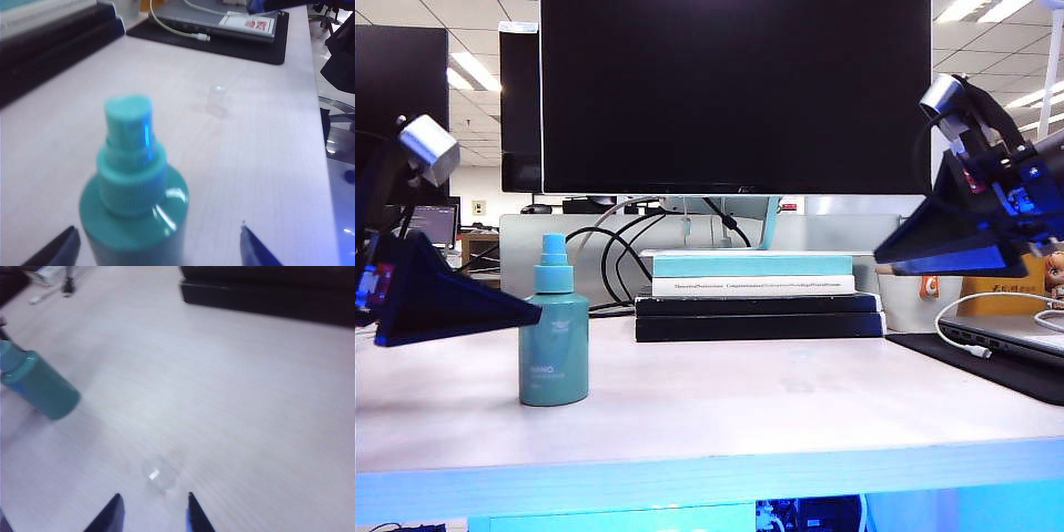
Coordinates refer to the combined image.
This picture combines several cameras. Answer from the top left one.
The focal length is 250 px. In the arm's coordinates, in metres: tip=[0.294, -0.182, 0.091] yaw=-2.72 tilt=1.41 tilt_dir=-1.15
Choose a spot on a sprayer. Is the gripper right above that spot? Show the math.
Sprayer: at (133, 205)
Spot straight below the gripper: (157, 234)
Gap right in the picture ≈ -0.007 m
Gap up in the picture ≈ 0.003 m
Picture right, in the arm's axes = (cos(yaw), sin(yaw)) = (cos(-2.72), sin(-2.72)) = (-0.912, -0.409)
Picture up, in the arm's axes = (-sin(yaw), cos(yaw)) = (0.409, -0.912)
Move = gap right · picture right + gap up · picture up = -0.007 · (-0.912, -0.409) + 0.003 · (0.409, -0.912) = (0.008, 0.000) m
Goal = tip + move = (0.294, -0.182) + (0.008, 0.000) = (0.302, -0.182) m
Distance to move = √(0.008² + 0.000²) = 0.008 m
Lined up (within 0.02 m)? 0.008 < 0.02, so yes
